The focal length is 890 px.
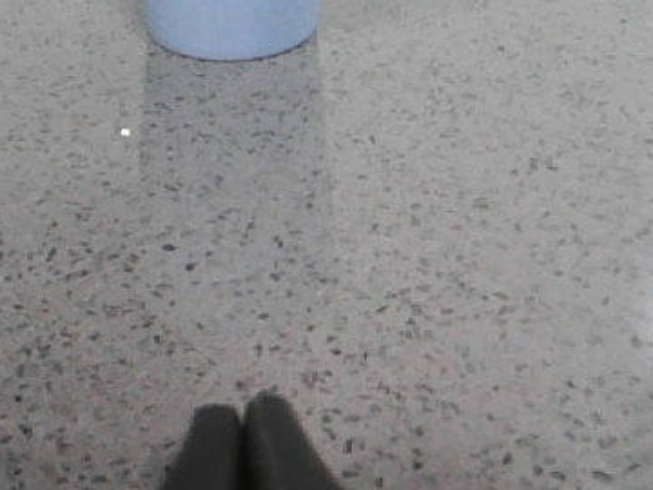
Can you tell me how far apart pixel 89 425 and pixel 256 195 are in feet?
0.257

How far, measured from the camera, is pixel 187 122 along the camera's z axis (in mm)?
242

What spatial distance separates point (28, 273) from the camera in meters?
0.189

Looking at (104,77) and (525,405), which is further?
(104,77)

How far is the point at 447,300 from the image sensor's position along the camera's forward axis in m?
0.191

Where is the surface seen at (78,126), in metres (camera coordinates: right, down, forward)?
(-0.068, -0.033, 0.238)

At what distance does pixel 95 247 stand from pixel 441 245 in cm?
7.9

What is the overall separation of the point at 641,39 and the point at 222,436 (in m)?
0.243

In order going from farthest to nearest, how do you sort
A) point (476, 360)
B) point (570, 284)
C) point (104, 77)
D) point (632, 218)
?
point (104, 77)
point (632, 218)
point (570, 284)
point (476, 360)

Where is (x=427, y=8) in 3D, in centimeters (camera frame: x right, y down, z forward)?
(3.5, -8.2, 31.1)

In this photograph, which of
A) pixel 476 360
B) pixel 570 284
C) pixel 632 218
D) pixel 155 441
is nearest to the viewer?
pixel 155 441

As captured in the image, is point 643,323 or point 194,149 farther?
point 194,149

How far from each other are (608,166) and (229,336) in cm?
11.5

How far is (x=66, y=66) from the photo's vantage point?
26.6 cm

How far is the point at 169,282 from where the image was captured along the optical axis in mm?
189

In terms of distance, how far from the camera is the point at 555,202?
0.222 metres

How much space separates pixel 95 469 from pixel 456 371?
70mm

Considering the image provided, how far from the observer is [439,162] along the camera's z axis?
233mm

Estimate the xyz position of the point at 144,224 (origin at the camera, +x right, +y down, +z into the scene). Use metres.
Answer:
(-0.043, -0.005, 0.205)

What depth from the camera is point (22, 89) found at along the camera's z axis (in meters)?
0.253

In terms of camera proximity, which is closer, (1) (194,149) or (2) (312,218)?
(2) (312,218)

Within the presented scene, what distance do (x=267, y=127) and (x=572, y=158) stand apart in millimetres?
80

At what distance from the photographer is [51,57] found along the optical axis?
271mm
